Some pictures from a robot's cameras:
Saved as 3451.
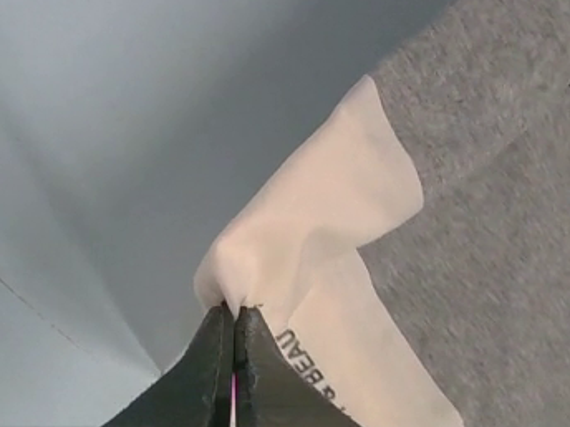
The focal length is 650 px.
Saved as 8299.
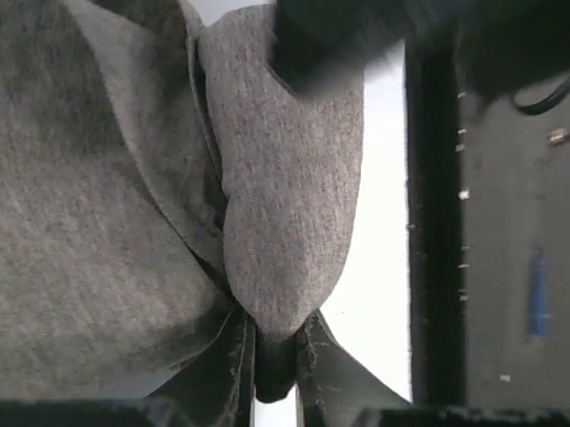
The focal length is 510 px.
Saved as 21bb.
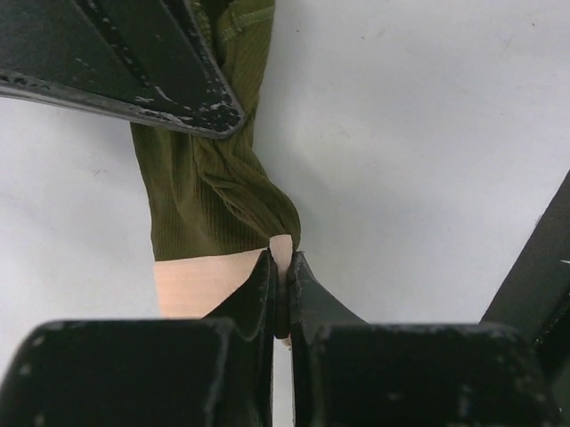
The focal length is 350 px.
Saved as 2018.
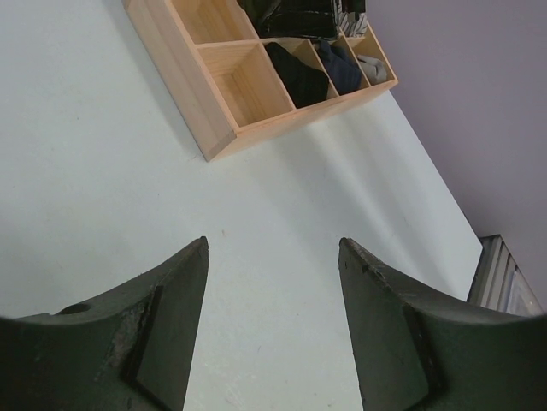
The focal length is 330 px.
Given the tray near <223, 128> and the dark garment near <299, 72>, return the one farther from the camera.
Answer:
the dark garment
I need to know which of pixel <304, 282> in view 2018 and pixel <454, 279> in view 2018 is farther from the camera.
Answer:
pixel <454, 279> in view 2018
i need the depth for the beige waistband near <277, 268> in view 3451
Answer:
roughly 15.1 cm
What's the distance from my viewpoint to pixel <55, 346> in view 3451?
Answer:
roughly 20.7 cm
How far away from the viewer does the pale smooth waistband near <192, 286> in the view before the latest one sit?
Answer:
roughly 20.9 cm
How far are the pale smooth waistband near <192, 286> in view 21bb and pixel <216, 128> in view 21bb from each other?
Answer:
roughly 11.3 cm
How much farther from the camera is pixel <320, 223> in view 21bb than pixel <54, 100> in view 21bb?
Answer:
roughly 9.7 cm
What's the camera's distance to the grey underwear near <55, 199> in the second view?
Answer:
roughly 11.4 cm
